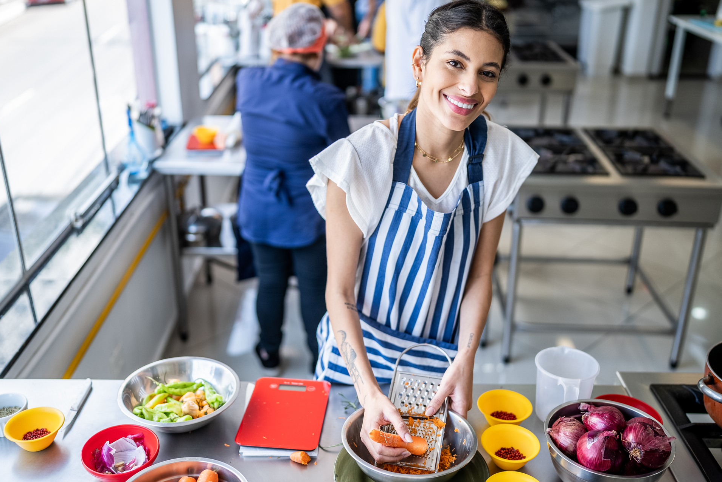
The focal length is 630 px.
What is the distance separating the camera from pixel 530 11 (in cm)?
826

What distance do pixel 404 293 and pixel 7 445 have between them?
3.01 feet

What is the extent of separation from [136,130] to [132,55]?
22.1 inches

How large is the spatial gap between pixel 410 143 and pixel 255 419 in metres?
0.70

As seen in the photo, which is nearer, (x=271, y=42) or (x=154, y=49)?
(x=271, y=42)

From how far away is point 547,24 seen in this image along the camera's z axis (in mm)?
8368

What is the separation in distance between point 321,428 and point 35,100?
72.1 inches

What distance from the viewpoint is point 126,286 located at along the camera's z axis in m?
2.59

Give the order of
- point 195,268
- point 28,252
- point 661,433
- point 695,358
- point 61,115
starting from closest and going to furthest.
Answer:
point 661,433, point 28,252, point 61,115, point 695,358, point 195,268

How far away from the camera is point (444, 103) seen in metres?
1.30

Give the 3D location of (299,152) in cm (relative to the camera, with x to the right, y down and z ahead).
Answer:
(-24, -35, 247)

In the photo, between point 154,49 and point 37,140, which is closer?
point 37,140

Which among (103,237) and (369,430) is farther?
(103,237)

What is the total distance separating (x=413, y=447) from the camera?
118cm

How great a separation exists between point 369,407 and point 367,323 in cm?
35

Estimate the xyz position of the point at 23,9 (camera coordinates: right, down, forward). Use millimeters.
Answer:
(-1162, -798, 2171)

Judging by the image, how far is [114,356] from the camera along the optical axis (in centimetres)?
241

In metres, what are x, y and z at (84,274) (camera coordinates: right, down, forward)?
(-0.95, 0.11, 2.16)

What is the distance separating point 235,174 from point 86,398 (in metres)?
1.48

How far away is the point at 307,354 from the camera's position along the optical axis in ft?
10.2

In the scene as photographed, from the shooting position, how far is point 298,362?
3046 mm

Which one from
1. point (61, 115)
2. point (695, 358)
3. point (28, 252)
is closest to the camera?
point (28, 252)

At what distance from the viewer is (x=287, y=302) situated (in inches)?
139
